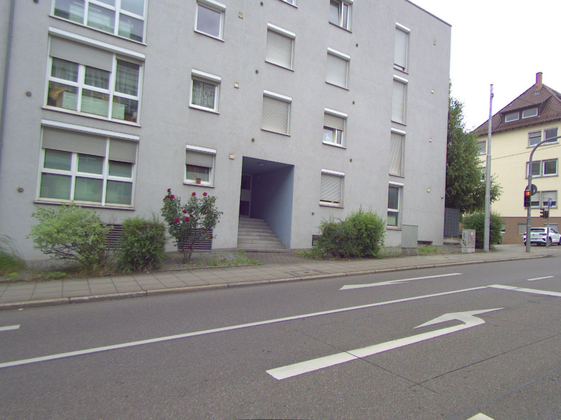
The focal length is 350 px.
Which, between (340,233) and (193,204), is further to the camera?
(340,233)

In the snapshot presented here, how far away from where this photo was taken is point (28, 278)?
781 centimetres

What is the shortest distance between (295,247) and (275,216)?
185cm

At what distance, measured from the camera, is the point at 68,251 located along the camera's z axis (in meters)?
10.6

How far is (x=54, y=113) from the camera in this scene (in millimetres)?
10414

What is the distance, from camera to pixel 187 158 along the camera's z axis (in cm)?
1271

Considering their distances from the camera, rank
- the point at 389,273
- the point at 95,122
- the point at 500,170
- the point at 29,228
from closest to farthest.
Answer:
the point at 29,228
the point at 389,273
the point at 95,122
the point at 500,170

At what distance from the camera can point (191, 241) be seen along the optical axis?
11.0 m

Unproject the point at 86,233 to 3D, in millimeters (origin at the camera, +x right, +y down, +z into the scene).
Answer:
(-5032, 598, 8829)

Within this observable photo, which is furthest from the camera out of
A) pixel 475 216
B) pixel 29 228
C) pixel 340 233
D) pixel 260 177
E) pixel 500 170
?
pixel 500 170

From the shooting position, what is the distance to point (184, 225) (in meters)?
10.7

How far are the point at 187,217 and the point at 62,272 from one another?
364 cm

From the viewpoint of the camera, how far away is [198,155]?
12947 millimetres

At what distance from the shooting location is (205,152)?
13.1 m

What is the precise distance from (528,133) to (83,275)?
40590 mm

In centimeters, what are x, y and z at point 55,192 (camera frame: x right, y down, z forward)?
(-700, -51, 1059)

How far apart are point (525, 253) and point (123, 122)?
1782 cm

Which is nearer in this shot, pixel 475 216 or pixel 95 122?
pixel 95 122

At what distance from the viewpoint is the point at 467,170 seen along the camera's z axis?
2204 cm

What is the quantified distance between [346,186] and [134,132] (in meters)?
9.66

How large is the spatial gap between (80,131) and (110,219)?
9.35ft

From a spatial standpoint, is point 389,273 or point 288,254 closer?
point 389,273

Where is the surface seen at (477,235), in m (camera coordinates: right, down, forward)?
(10.55, 1.31, 18.71)
